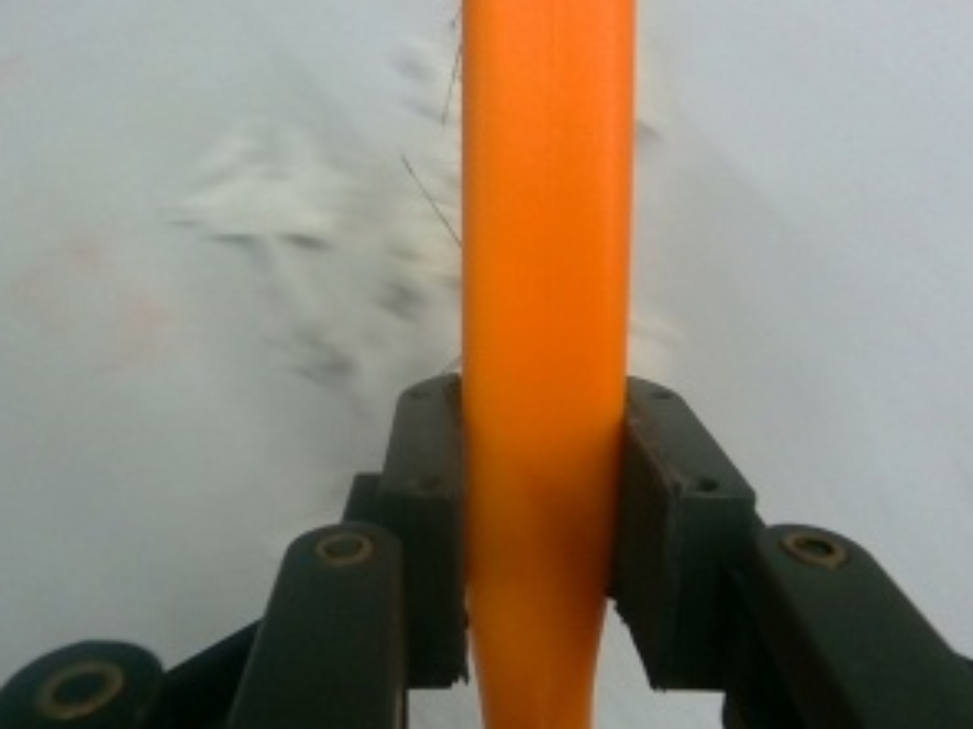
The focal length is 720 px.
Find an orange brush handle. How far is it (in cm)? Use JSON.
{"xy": [545, 74], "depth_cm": 8.4}
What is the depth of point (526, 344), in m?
0.090
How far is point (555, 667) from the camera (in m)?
0.098
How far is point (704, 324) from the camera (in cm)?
23.2
